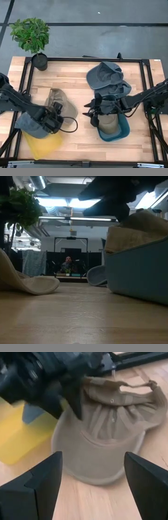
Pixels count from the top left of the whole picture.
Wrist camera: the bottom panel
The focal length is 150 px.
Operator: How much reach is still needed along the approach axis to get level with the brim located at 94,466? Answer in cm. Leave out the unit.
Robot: 14.7
